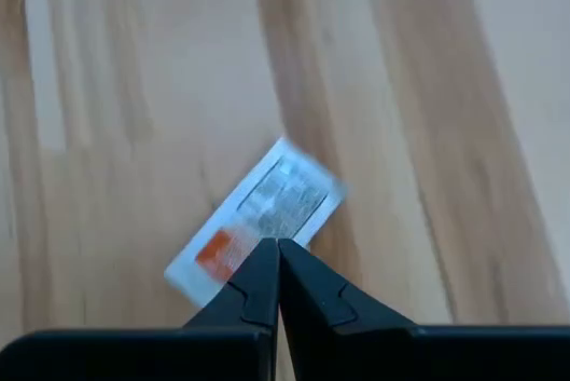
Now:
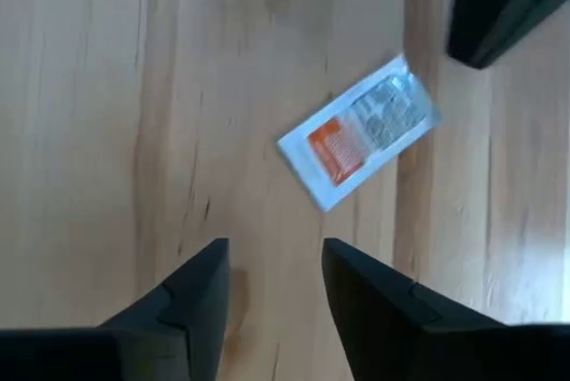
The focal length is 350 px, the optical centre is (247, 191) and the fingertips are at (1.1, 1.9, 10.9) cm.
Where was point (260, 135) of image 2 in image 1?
[145, 270]
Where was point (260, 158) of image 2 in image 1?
[150, 294]
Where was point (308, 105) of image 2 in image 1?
[192, 219]
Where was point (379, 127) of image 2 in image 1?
[274, 224]
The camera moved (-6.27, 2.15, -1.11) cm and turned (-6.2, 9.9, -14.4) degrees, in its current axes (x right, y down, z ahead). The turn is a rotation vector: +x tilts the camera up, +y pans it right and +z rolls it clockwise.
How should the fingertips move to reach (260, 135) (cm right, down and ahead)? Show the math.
Same point in image 1: (145, 270)
Lens distortion: small
Without the rotation = (145, 270) rotated by (6.2, -9.9, 14.4) degrees = (65, 198)
Shift in x = 65 - 260 = -195 px
Pixels from centre = 65 - 247 = -182 px
Depth = (focal length * move right - pixels from centre * move ahead) / shift = (350 * (-6.27) - (-182) * (-1.11)) / (-195) = (-2194.5 - 202.02) / (-195) = -2396.52 / (-195) = 12.3 cm
Right of the camera = (x - centre x) * depth / focal length = (260 - 247) * 12.3 / 350 = 0.5 cm
Down from the camera = (y - centre y) * depth / focal length = (135 - 191) * 12.3 / 350 = -2.0 cm
From the fingertips = (right, down, depth) - fingertips = (0.5, -2.0, 12.3) - (1.1, 1.9, 10.9) = (-0.6, -3.9, 1.4) cm
Is that point where the fingertips would close? no
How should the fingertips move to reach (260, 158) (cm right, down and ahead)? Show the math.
Same point in image 1: (150, 294)
Lens distortion: small
Without the rotation = (150, 294) rotated by (6.2, -9.9, 14.4) degrees = (65, 224)
Shift in x = 65 - 260 = -195 px
Pixels from centre = 65 - 247 = -182 px
Depth = (focal length * move right - pixels from centre * move ahead) / shift = (350 * (-6.27) - (-182) * (-1.11)) / (-195) = (-2194.5 - 202.02) / (-195) = -2396.52 / (-195) = 12.3 cm
Right of the camera = (x - centre x) * depth / focal length = (260 - 247) * 12.3 / 350 = 0.5 cm
Down from the camera = (y - centre y) * depth / focal length = (158 - 191) * 12.3 / 350 = -1.2 cm
From the fingertips = (right, down, depth) - fingertips = (0.5, -1.2, 12.3) - (1.1, 1.9, 10.9) = (-0.6, -3.1, 1.4) cm
Is that point where the fingertips would close? no
